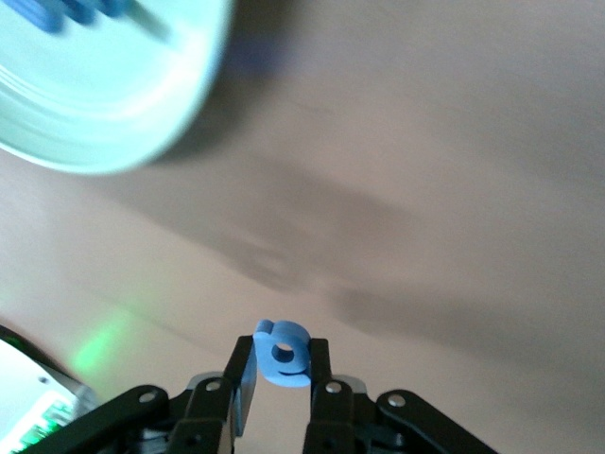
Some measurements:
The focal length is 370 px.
<question>Distance of the spot at pixel <243, 239> from the lens? No need to be exact.</question>
<answer>20 cm</answer>
<question>how far away is the spot at pixel <492, 161> from the camera in this shot
No need to be exact.</question>
<answer>13 cm</answer>
<question>Estimate depth: the spot at pixel <169, 228>. No need to be exact.</question>
<answer>21 cm</answer>
<question>Let me know the depth of the spot at pixel <276, 421>. No need to be exact.</question>
<answer>33 cm</answer>
<question>How far does the camera sit from the spot at pixel <396, 412>? No need to be exact.</question>
<answer>10 cm</answer>
